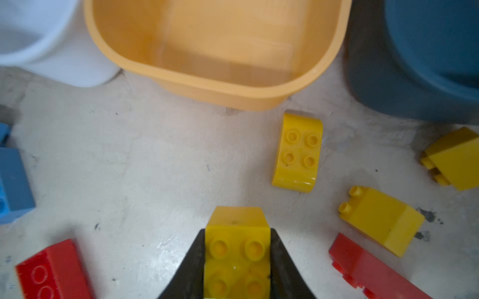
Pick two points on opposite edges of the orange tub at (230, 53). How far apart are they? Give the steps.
Physical size ≈ 13.5 cm
Edge pixels: (105, 55), (335, 55)
Size in pixels = 335 - 105 = 230 px
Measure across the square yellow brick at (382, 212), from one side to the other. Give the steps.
Physical size ≈ 3.2 cm
Edge pixels: (367, 235), (393, 197)
Size in pixels = √((393 - 367)² + (235 - 197)²) = 46 px
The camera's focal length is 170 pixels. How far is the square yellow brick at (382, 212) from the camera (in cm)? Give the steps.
Distance from the camera = focal length × physical size / size in pixels = 170 × 3.2 / 46 = 11.8 cm
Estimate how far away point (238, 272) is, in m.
0.080
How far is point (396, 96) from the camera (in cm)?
11.3
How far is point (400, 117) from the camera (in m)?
0.151
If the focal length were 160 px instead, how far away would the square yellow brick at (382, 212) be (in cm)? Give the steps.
Distance from the camera = focal length × physical size / size in pixels = 160 × 3.2 / 46 = 11.1 cm
